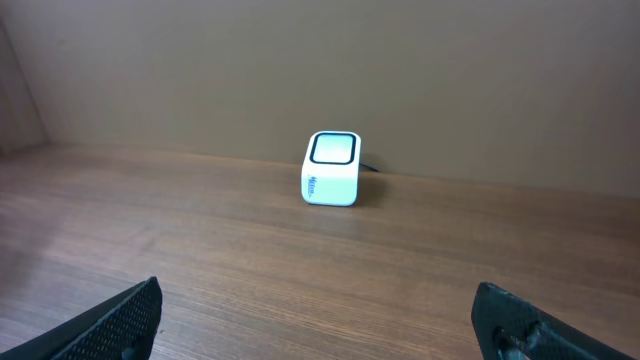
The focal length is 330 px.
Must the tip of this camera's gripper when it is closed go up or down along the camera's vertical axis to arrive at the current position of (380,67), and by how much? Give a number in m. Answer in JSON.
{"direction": "up", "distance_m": 0.228}

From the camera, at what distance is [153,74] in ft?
2.334

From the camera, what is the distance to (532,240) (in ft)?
1.410

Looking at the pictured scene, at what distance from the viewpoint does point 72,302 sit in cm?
35.1

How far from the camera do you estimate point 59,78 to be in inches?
31.62

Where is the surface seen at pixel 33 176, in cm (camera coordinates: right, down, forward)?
(-59.9, -0.5, 67.9)

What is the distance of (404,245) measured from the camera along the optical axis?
1.405 ft

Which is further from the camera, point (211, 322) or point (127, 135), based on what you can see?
point (127, 135)

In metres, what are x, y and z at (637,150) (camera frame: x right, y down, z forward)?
(0.495, -0.044, 0.497)

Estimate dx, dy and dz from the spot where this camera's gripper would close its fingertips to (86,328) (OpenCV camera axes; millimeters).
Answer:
(-47, -4, -29)

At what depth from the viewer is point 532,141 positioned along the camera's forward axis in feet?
1.762

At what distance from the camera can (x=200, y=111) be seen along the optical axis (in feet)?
2.345

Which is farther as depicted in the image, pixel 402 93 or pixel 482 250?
pixel 402 93

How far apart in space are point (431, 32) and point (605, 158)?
34.4cm

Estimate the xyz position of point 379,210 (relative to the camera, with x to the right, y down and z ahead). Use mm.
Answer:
(98, 49, 510)

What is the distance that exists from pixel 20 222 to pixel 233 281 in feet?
1.314

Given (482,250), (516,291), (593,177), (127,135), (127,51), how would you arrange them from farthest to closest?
1. (127,135)
2. (127,51)
3. (593,177)
4. (482,250)
5. (516,291)

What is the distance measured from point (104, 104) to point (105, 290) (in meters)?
0.600

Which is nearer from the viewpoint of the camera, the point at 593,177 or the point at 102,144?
the point at 593,177

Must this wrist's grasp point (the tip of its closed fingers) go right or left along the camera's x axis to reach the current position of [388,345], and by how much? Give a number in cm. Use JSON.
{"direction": "right", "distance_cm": 6.5}

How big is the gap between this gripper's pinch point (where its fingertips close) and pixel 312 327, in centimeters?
24.5

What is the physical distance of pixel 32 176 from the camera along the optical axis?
679mm

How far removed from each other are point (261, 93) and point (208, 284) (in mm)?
406

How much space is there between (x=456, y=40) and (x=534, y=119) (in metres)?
0.181

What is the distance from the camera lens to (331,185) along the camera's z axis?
0.513 meters

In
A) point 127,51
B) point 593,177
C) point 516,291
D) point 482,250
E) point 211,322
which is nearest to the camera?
point 211,322

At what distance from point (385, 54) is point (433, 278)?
0.372m
